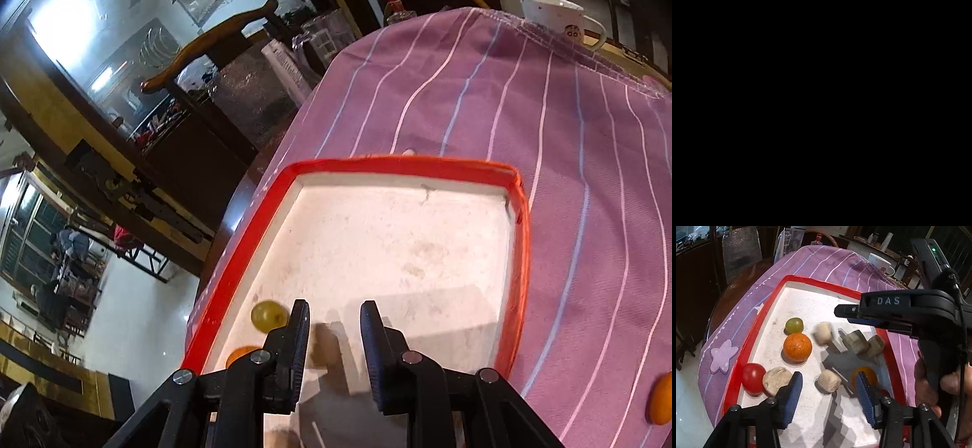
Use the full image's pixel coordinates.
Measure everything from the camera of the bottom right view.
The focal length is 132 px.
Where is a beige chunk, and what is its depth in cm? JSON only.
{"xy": [829, 385], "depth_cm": 13.6}
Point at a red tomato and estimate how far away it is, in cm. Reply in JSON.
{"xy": [752, 381], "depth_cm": 11.1}
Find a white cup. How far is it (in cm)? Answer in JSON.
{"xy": [879, 263], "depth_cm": 43.2}
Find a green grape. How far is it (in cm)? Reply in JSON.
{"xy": [794, 325], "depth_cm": 17.8}
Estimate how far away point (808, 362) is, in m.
0.17
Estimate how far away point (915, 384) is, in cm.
10.9
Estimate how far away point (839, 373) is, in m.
0.17
